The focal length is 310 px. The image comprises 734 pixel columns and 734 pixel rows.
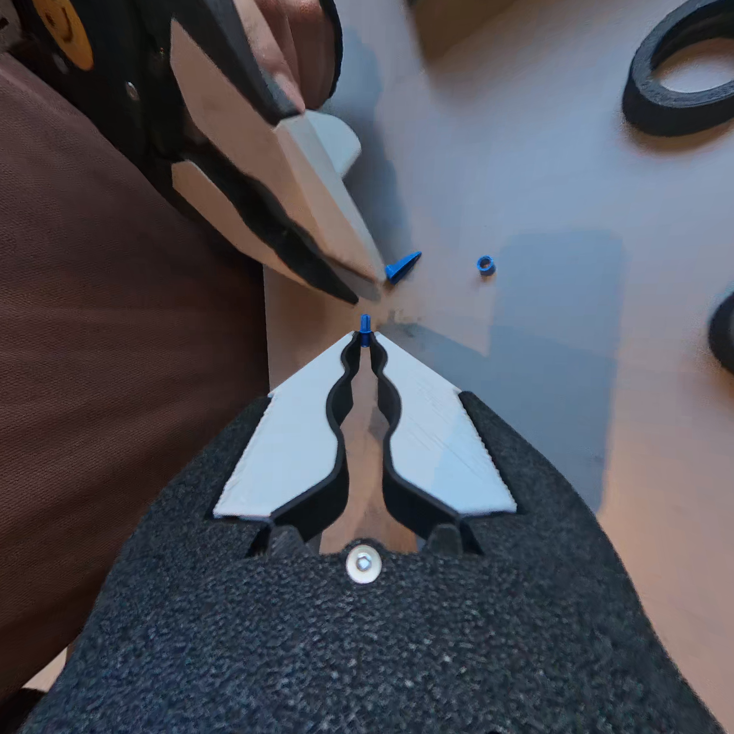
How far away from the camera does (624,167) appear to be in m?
0.126

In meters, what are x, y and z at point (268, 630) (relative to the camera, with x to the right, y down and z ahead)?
(-0.014, 0.038, 0.044)

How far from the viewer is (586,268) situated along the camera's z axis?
13.1 centimetres

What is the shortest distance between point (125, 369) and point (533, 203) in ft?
0.744

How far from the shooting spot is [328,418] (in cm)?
8.7

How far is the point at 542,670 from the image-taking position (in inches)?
1.61

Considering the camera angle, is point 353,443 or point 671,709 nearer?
point 671,709

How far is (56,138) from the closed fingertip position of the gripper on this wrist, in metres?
0.205

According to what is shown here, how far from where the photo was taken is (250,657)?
0.137 feet

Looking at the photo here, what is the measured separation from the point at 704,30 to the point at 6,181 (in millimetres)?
302

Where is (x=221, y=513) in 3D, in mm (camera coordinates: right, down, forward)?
(-30, 30, 63)

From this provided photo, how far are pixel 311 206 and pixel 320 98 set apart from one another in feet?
0.316

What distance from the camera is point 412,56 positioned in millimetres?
181

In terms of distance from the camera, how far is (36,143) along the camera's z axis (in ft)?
0.531

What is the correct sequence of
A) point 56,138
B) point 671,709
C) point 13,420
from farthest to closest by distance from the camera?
point 56,138 > point 13,420 > point 671,709

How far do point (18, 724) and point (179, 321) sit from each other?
0.232 m

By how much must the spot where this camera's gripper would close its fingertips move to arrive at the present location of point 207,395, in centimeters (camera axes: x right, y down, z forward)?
(-10.1, 3.2, 4.3)

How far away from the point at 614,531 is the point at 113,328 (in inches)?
10.11

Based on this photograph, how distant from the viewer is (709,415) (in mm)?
109

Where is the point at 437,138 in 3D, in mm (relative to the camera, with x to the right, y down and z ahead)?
(39, -126, 170)

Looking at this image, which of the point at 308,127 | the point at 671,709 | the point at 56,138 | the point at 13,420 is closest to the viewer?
the point at 671,709

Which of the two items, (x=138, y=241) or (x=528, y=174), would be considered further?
(x=138, y=241)

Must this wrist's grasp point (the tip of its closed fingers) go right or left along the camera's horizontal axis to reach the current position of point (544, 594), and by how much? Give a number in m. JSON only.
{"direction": "right", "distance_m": 0.028}

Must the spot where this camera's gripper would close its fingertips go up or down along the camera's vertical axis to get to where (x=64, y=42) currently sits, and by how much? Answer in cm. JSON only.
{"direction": "up", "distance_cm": 10.7}

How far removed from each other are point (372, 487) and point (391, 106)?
0.227 metres

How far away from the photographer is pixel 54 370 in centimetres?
15.1
